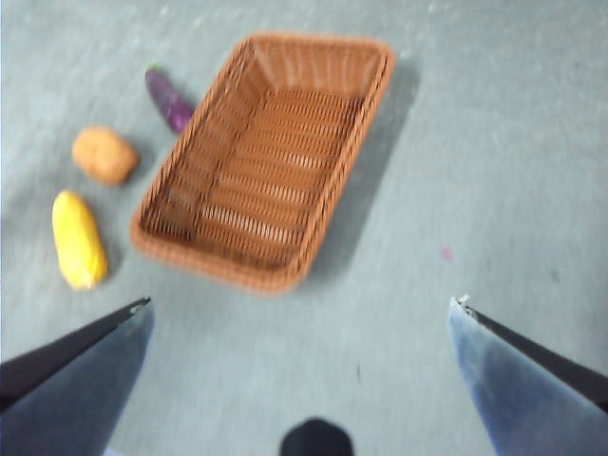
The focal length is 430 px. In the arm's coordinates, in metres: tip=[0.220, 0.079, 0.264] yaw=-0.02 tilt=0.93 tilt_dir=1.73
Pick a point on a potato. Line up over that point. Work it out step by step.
Potato: pixel (102, 154)
Spot straight below the gripper: (378, 418)
Gap right in the picture ~ -0.289 m
Gap up in the picture ~ 0.273 m
Picture right, in the arm's axes = (cos(yaw), sin(yaw)) = (cos(-0.02), sin(-0.02)) = (1.000, -0.020)
Picture up, in the arm's axes = (-sin(yaw), cos(yaw)) = (0.020, 1.000)
Move = gap right * picture right + gap up * picture up = -0.289 * (1.000, -0.020) + 0.273 * (0.020, 1.000) = (-0.284, 0.279) m
New position = tip + move = (0.220, 0.079) + (-0.284, 0.279) = (-0.064, 0.358) m
Distance to move = sqrt((-0.284)**2 + 0.279**2) = 0.398 m
Lined up to begin with (within 0.02 m)? 0.398 >= 0.02, so no
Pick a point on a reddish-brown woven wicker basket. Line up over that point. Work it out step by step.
Reddish-brown woven wicker basket: pixel (237, 206)
Spot straight below the gripper: (378, 418)
Gap right in the picture ~ -0.134 m
Gap up in the picture ~ 0.209 m
Picture right, in the arm's axes = (cos(yaw), sin(yaw)) = (cos(-0.02), sin(-0.02)) = (1.000, -0.020)
Picture up, in the arm's axes = (-sin(yaw), cos(yaw)) = (0.020, 1.000)
Move = gap right * picture right + gap up * picture up = -0.134 * (1.000, -0.020) + 0.209 * (0.020, 1.000) = (-0.130, 0.212) m
New position = tip + move = (0.220, 0.079) + (-0.130, 0.212) = (0.090, 0.291) m
Distance to move = sqrt((-0.130)**2 + 0.212**2) = 0.249 m
Lined up to begin with (within 0.02 m)? 0.249 >= 0.02, so no
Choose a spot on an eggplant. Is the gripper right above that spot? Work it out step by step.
Eggplant: pixel (176, 109)
Spot straight below the gripper: (378, 418)
Gap right in the picture ~ -0.208 m
Gap up in the picture ~ 0.328 m
Picture right, in the arm's axes = (cos(yaw), sin(yaw)) = (cos(-0.02), sin(-0.02)) = (1.000, -0.020)
Picture up, in the arm's axes = (-sin(yaw), cos(yaw)) = (0.020, 1.000)
Move = gap right * picture right + gap up * picture up = -0.208 * (1.000, -0.020) + 0.328 * (0.020, 1.000) = (-0.201, 0.332) m
New position = tip + move = (0.220, 0.079) + (-0.201, 0.332) = (0.019, 0.411) m
Distance to move = sqrt((-0.201)**2 + 0.332**2) = 0.388 m
Lined up (within 0.02 m)? 0.388 >= 0.02, so no
